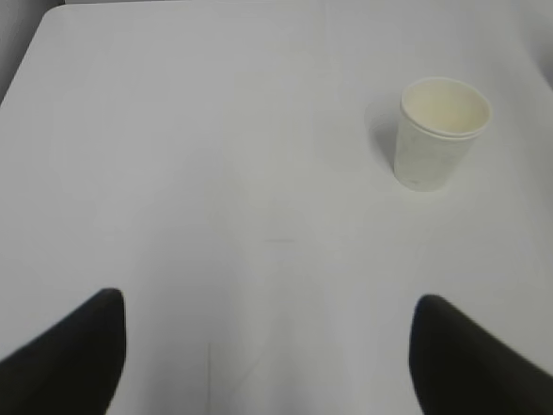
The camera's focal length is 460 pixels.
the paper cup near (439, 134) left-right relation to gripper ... right
